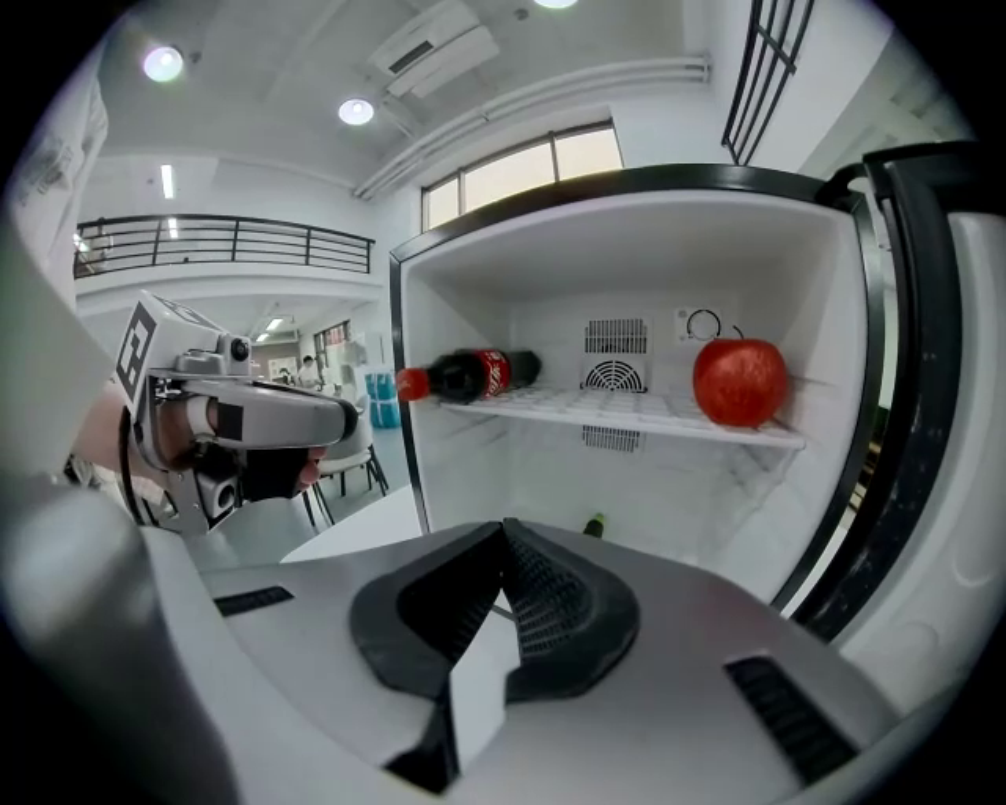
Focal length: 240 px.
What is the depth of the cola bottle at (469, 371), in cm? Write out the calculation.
Physical size ≈ 5.7 cm
Opposite edges: (469, 349), (469, 403)
Apparent size = 403 - 349 = 54 px
Distance = focal length · physical size / apparent size = 240 · 5.7 / 54 = 25.3 cm
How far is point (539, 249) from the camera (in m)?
0.18
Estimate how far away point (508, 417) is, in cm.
41.9
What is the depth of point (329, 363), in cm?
448.7
